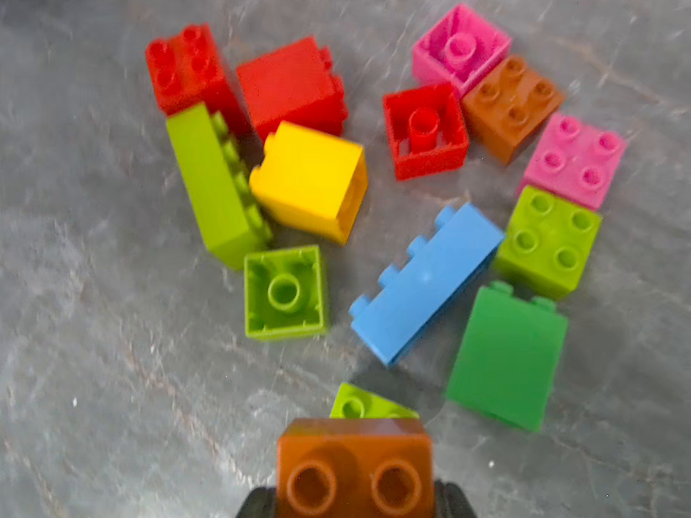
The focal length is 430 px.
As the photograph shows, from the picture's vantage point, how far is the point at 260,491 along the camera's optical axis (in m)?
0.087

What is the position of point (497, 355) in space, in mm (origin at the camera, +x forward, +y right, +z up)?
(150, 53, -32)

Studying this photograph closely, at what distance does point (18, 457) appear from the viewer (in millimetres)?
194

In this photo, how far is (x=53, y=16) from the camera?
26.7 cm

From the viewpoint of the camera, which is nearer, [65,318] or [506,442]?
[506,442]

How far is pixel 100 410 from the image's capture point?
0.640 ft

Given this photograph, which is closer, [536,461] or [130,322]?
[536,461]

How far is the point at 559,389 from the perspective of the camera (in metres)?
0.173

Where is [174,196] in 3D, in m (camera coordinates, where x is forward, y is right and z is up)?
(0.221, -0.087, 0.030)

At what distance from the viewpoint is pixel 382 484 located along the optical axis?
0.083m

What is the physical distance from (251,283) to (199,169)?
0.051 m

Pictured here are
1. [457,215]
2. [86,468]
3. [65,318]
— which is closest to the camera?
[457,215]

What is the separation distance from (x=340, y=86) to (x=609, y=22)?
0.469ft

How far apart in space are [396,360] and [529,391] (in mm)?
56

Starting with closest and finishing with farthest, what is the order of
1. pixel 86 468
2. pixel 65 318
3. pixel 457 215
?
1. pixel 457 215
2. pixel 86 468
3. pixel 65 318

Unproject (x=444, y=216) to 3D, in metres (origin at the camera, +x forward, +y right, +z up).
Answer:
(0.170, 0.039, 0.016)

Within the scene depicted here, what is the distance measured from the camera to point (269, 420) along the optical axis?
18.4 cm

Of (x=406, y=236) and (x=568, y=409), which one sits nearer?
(x=568, y=409)

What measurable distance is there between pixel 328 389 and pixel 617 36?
0.213 meters

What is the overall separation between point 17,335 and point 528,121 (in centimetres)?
25.6

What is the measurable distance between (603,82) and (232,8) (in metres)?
0.202

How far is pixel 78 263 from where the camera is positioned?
0.217 m

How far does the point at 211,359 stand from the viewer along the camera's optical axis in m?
0.195
